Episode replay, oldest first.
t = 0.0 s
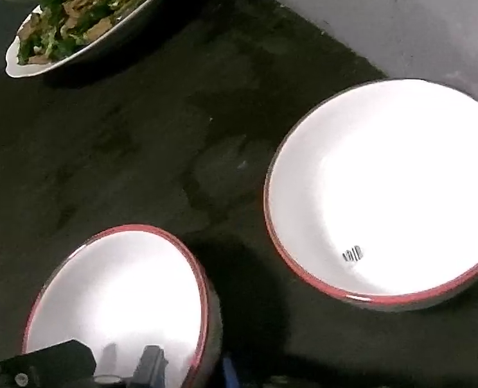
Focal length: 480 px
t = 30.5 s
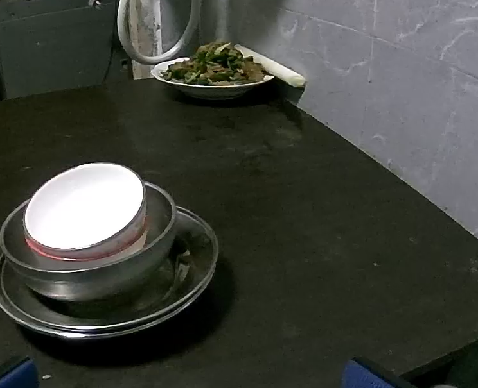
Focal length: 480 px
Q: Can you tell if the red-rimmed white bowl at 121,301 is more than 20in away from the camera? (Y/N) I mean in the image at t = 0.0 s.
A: N.
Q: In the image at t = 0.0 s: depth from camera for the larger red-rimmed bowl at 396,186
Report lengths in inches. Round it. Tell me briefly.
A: I'd estimate 6in.
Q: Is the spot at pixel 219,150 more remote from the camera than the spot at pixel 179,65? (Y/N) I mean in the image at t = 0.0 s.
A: N.
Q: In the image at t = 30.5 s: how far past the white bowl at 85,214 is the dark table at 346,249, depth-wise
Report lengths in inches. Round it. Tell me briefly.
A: Approximately 4in.
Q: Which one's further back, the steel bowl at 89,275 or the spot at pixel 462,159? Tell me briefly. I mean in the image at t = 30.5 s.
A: It's the spot at pixel 462,159.
